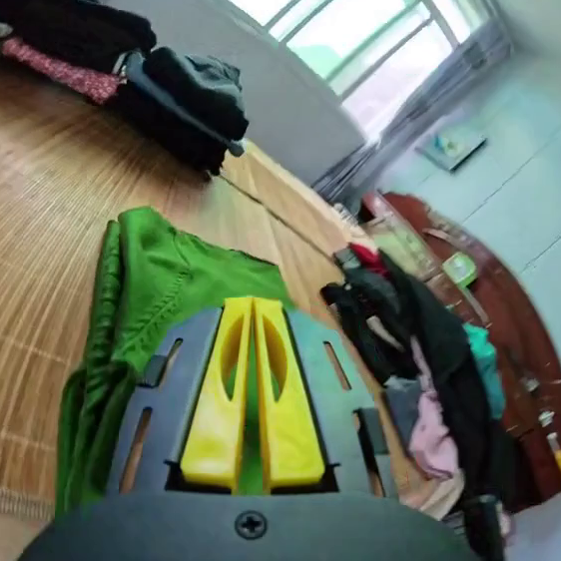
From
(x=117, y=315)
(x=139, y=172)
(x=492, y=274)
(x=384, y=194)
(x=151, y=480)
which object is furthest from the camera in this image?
(x=384, y=194)

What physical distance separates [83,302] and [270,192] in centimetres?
93.8

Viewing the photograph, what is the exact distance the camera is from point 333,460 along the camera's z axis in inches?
2.39

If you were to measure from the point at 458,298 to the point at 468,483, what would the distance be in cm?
118.2

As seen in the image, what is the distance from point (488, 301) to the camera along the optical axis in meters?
1.485

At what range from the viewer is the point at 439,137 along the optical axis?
2336 millimetres

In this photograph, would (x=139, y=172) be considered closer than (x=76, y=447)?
No

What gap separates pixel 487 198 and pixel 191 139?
7.179 feet

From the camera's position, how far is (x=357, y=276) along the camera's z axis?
0.964 metres

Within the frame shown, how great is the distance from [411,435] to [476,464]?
1.123 ft

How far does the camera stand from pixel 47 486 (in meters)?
0.111

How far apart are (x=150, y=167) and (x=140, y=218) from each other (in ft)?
0.849

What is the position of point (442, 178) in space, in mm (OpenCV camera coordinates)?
(1440, -918, 2204)

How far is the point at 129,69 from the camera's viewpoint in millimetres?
498

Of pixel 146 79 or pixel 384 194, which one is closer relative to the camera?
pixel 146 79

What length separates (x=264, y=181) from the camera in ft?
3.736

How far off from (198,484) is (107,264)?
282 millimetres

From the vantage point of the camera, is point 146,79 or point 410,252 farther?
point 410,252

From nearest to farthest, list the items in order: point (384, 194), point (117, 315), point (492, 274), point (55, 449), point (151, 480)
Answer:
point (151, 480), point (55, 449), point (117, 315), point (492, 274), point (384, 194)

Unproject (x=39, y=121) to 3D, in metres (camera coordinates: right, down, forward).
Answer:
(-0.428, -0.310, 0.349)

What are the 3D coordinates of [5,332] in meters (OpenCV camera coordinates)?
(-0.222, 0.037, 0.155)

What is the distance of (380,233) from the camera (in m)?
2.175

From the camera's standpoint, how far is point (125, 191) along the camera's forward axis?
41.3 centimetres
